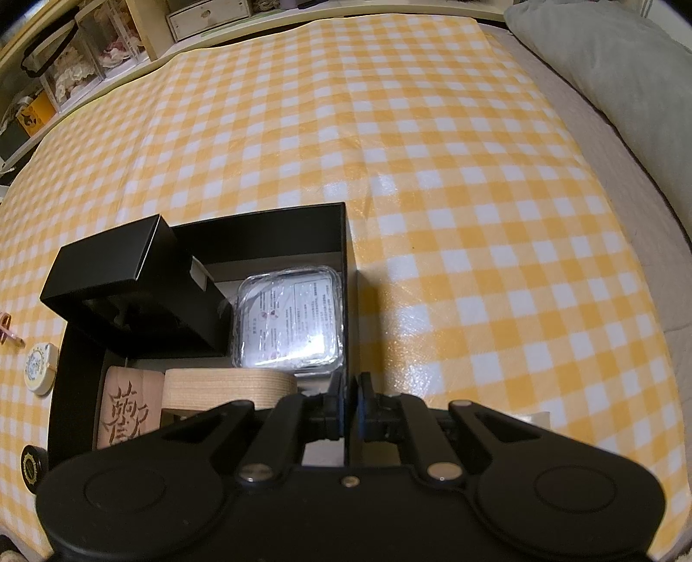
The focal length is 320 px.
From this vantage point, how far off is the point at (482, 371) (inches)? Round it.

8

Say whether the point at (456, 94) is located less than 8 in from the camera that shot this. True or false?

false

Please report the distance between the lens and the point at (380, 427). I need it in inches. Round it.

4

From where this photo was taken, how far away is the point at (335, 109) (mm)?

315

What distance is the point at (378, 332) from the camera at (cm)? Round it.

22

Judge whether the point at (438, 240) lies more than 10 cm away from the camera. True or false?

true

